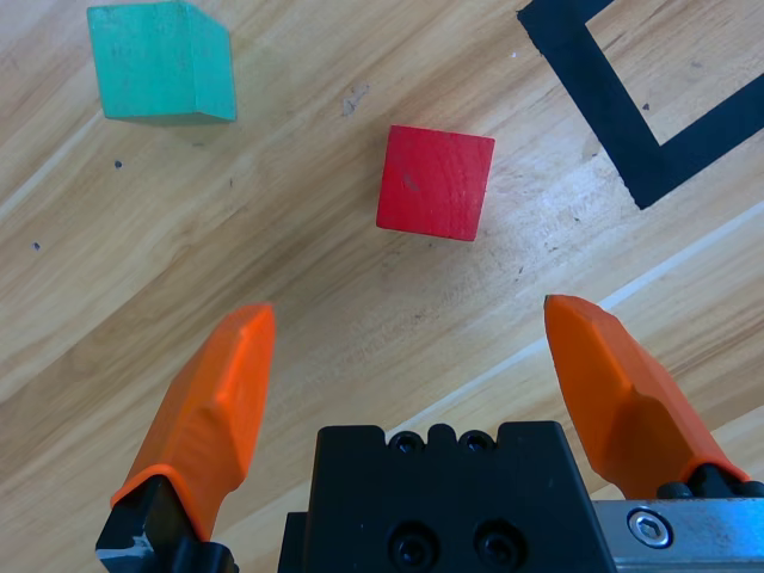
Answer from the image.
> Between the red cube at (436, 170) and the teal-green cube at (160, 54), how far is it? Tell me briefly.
From the teal-green cube at (160, 54) to the red cube at (436, 170) it is 11.4 centimetres.
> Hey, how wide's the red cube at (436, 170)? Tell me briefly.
The red cube at (436, 170) has a width of 3.9 centimetres.
